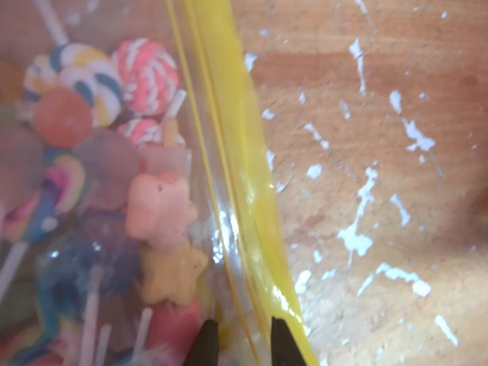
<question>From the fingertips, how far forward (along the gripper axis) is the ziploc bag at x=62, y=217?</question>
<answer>1.4cm</answer>
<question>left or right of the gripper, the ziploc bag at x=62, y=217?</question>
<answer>left</answer>
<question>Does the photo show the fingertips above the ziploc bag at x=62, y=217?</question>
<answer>no</answer>
